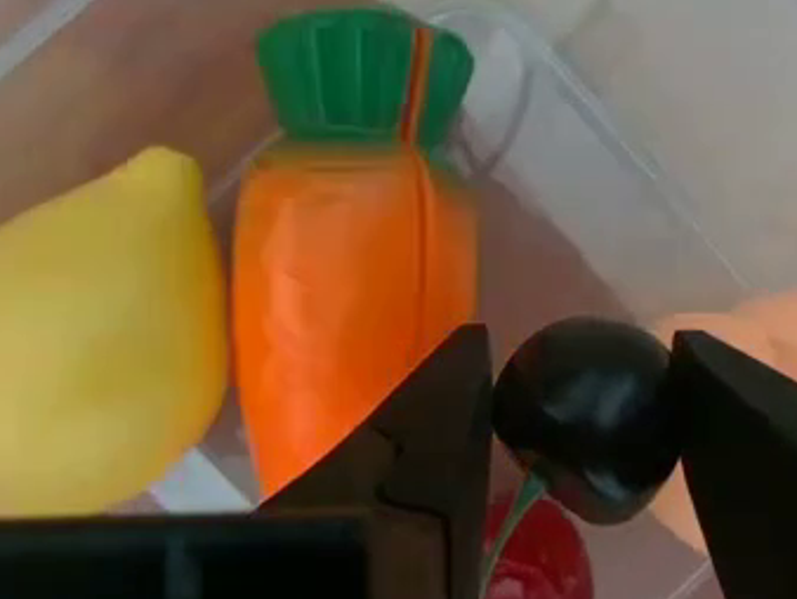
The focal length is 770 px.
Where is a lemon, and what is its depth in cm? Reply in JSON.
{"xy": [67, 366], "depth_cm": 9.9}
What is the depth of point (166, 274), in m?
0.107
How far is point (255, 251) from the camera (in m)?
0.107
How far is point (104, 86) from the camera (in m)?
0.142
